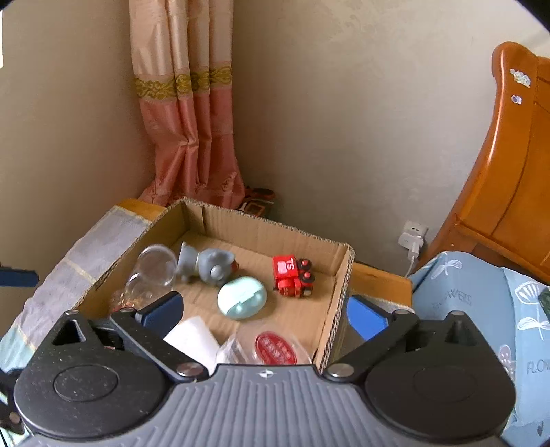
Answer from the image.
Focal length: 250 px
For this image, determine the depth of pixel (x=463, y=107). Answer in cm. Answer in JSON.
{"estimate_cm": 49.0}
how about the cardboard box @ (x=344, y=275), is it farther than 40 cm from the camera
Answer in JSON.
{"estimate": false}
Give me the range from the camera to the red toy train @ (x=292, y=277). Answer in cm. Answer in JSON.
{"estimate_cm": 31.2}
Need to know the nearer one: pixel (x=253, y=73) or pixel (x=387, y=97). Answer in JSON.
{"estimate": "pixel (x=387, y=97)"}
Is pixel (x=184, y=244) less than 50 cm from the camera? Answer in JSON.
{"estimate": true}
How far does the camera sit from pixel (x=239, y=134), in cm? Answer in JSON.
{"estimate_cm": 89.0}
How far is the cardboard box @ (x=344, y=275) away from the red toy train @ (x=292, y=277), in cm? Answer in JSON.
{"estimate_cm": 6.5}
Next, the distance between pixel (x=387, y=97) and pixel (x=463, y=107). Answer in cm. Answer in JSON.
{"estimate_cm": 23.5}
